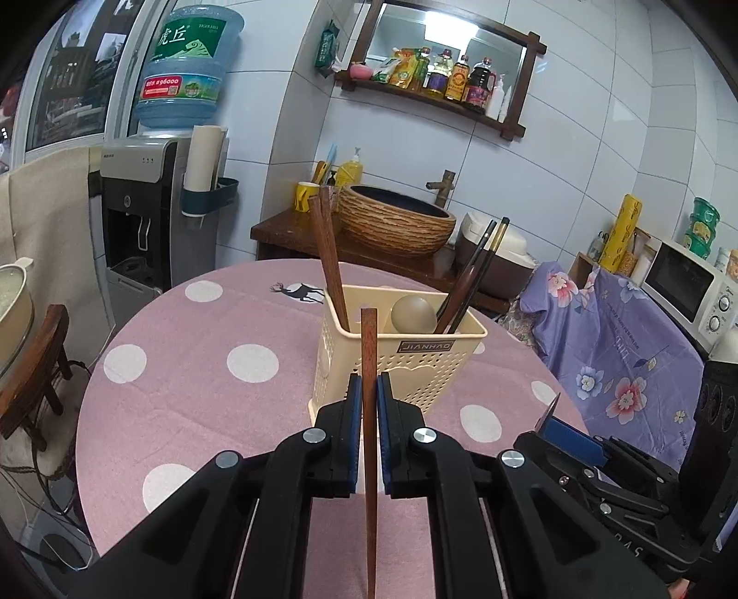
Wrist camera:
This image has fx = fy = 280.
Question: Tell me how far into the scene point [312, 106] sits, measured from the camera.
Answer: The camera depth at point [312, 106] is 80.7 cm.

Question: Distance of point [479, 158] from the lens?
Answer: Point [479, 158] appears at a camera distance of 96.1 cm.

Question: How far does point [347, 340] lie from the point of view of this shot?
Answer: The distance from the camera to point [347, 340] is 19.5 cm.

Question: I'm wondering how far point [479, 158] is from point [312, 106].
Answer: Between point [312, 106] and point [479, 158], the distance is 67.4 cm.

